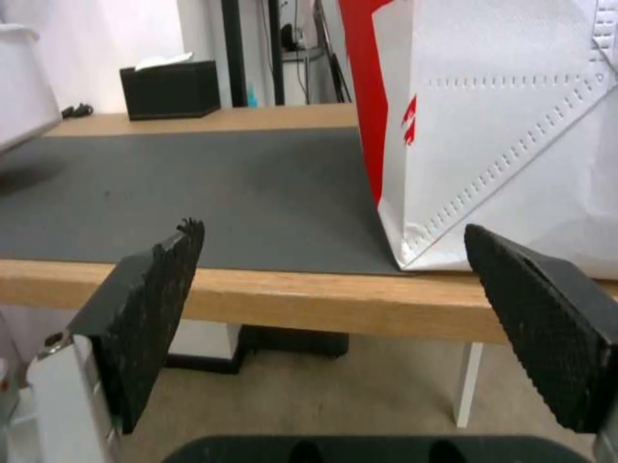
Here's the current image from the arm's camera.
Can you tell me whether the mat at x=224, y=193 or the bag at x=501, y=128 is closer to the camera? The bag
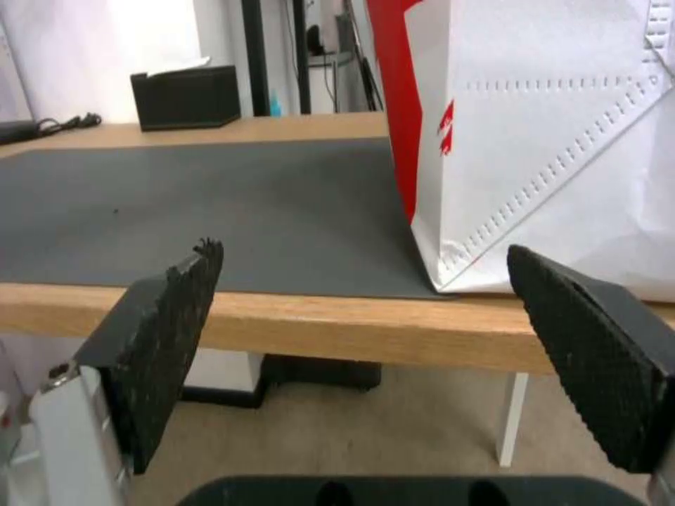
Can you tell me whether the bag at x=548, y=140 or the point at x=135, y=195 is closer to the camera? The bag at x=548, y=140
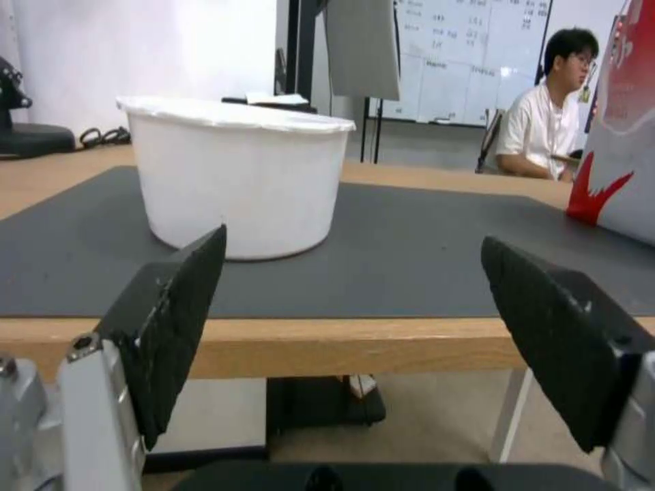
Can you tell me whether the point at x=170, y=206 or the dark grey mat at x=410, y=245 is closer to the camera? The point at x=170, y=206
